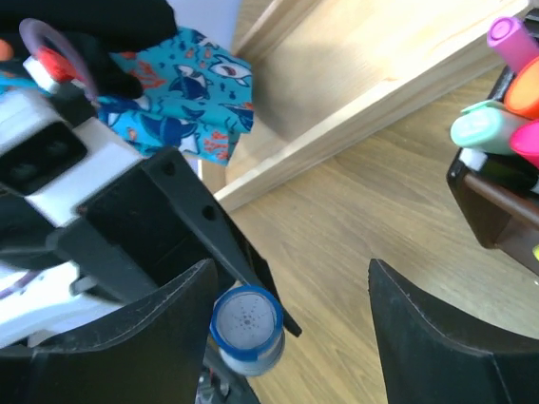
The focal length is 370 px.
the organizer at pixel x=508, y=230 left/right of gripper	right
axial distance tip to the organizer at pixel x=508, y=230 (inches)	3
